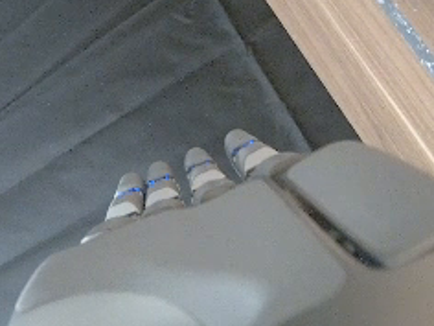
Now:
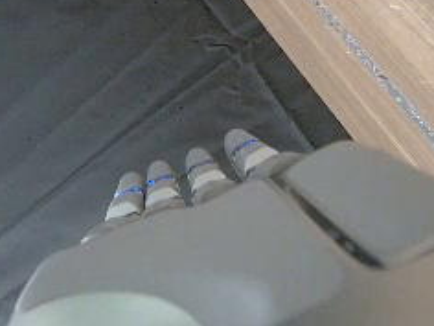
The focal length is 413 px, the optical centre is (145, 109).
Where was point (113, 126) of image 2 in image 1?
[46, 57]
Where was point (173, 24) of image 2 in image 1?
out of view
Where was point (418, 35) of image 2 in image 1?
out of view
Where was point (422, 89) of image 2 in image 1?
out of view
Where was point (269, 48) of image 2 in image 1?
out of view
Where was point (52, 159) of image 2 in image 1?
out of view
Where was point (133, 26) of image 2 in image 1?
out of view
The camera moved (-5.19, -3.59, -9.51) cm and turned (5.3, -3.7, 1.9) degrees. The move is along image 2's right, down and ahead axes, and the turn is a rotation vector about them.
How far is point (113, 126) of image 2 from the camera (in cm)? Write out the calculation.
Match in image 1: (46, 57)
Lens distortion: small
Without the rotation = (46, 57) rotated by (-5.3, 3.7, -1.9) degrees = (73, 99)
Shift in x = 73 − 113 = -40 px
Pixels from centre = 73 − 145 = -72 px
Depth = (focal length × move right − pixels from centre × move ahead) / shift = (413 × (-5.19) − (-72) × (-9.51)) / (-40) = (-2143.47 − 684.72) / (-40) = -2828.19 / (-40) = 70.7 cm
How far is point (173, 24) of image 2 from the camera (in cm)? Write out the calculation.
Match in image 1: out of view, so can't triangulate
Estimated depth ≈ 70.6 cm
